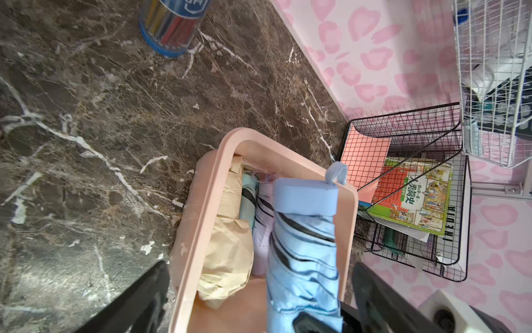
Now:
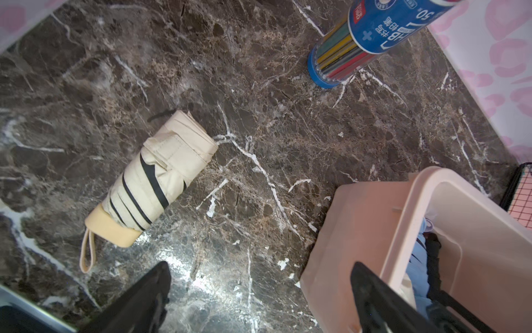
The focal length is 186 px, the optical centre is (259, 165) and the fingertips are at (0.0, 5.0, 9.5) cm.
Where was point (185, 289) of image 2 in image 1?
out of view
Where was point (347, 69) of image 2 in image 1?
[176, 33]
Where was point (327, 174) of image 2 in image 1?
[187, 148]
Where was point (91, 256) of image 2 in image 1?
out of view
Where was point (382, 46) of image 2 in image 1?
[186, 9]
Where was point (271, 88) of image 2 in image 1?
[90, 54]
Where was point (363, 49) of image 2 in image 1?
[171, 11]
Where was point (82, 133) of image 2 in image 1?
out of view
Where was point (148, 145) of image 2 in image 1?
out of view
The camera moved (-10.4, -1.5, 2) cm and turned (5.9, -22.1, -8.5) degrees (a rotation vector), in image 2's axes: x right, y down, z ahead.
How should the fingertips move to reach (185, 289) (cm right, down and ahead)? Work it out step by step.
Match in image 1: out of view, so can't triangulate
Depth ≈ 24.7 cm
Right of the camera ≈ -9.9 cm
Down from the camera ≈ 15.3 cm
Offset = (right, down, depth) - fingertips = (-9.9, 15.3, 24.7) - (0.0, 5.0, 9.5) = (-9.9, 10.3, 15.2) cm
If I closed now, would that point be between the fingertips? no
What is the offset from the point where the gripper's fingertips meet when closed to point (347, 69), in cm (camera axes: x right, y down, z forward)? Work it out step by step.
Match in image 1: (176, 33)
Lens distortion: small
With the camera's turn undone = (176, 33) rotated by (-5.9, 22.1, 8.5) degrees = (271, 63)
Parallax in x = 271 - 347 = -76 px
Pixels from centre = 271 - 259 = 12 px
Depth = (focal length × move right - pixels from centre × move ahead) / parallax = (186 × (-10.4) - 12 × 2) / (-76) = (-1934.4 - 24) / (-76) = -1958.4 / (-76) = 25.8 cm
Right of the camera ≈ 12.1 cm
Down from the camera ≈ -12.5 cm
Offset = (right, down, depth) - fingertips = (12.1, -12.5, 25.8) - (0.0, 5.0, 9.5) = (12.1, -17.5, 16.3) cm
If I closed now, would that point be between the fingertips? no
